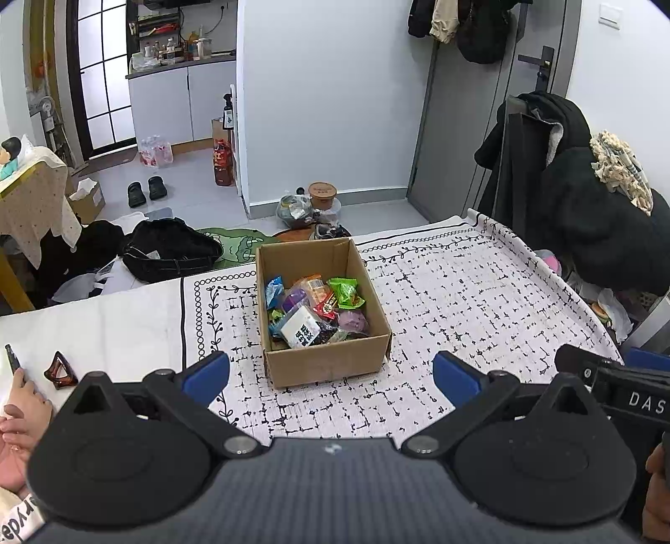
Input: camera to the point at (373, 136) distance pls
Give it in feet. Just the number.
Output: 4.8
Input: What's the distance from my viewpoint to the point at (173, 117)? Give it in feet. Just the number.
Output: 6.5
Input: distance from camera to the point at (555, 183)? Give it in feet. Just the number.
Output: 1.7
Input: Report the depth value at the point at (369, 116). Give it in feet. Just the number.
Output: 4.5
